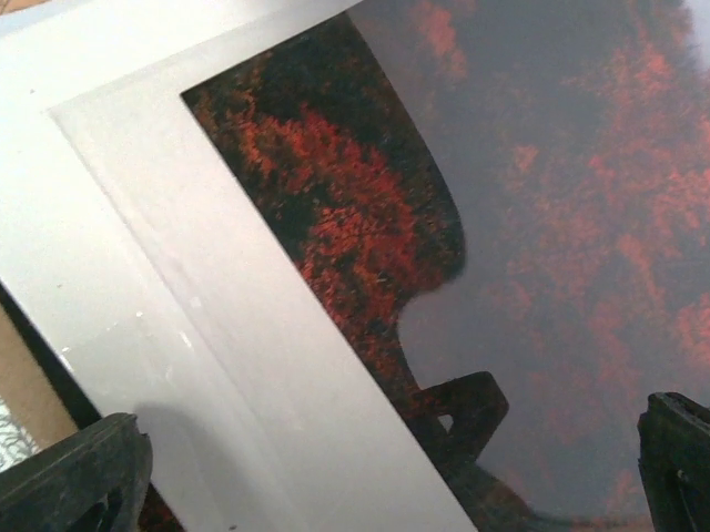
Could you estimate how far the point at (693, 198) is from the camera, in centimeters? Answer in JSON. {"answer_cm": 13.8}
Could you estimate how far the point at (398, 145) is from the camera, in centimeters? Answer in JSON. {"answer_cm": 11.9}
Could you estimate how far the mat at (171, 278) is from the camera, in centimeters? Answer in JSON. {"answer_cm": 10.4}
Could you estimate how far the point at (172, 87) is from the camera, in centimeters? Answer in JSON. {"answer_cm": 10.9}
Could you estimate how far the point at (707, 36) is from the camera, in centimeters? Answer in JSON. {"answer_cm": 14.6}
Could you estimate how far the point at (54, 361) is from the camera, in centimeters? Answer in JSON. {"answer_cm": 9.6}
